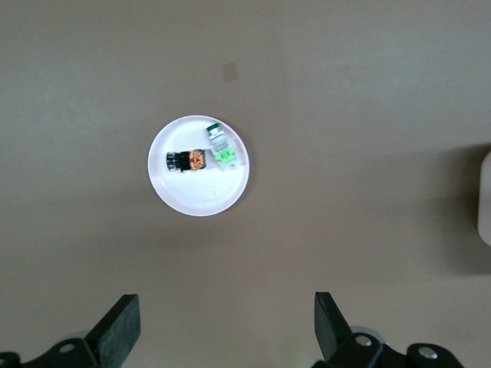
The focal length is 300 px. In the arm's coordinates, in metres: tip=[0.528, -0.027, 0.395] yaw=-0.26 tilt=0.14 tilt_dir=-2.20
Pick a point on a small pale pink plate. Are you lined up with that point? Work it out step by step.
Small pale pink plate: at (199, 197)
Spot straight below the gripper: (252, 174)
Offset right in the picture ≈ -0.102 m
Offset up in the picture ≈ -0.043 m
Picture right, in the arm's axes = (cos(yaw), sin(yaw)) = (cos(-0.26), sin(-0.26)) = (0.966, -0.257)
Picture up, in the arm's axes = (-sin(yaw), cos(yaw)) = (0.257, 0.966)
Move = offset right * picture right + offset up * picture up = -0.102 * (0.966, -0.257) + (-0.043) * (0.257, 0.966) = (-0.110, -0.015) m
Goal = tip + move = (0.528, -0.027) + (-0.110, -0.015) = (0.418, -0.042) m
Distance to move = sqrt((-0.110)^2 + (-0.015)^2) = 0.111 m
Lined up (within 0.02 m)? 0.111 >= 0.02, so no
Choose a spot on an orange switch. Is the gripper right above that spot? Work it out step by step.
Orange switch: at (188, 160)
Spot straight below the gripper: (252, 174)
Offset right in the picture ≈ -0.113 m
Offset up in the picture ≈ 0.032 m
Picture right, in the arm's axes = (cos(yaw), sin(yaw)) = (cos(-0.26), sin(-0.26)) = (0.966, -0.257)
Picture up, in the arm's axes = (-sin(yaw), cos(yaw)) = (0.257, 0.966)
Move = offset right * picture right + offset up * picture up = -0.113 * (0.966, -0.257) + 0.032 * (0.257, 0.966) = (-0.101, 0.060) m
Goal = tip + move = (0.528, -0.027) + (-0.101, 0.060) = (0.427, 0.033) m
Distance to move = sqrt((-0.101)^2 + 0.060^2) = 0.117 m
Lined up (within 0.02 m)? 0.117 >= 0.02, so no
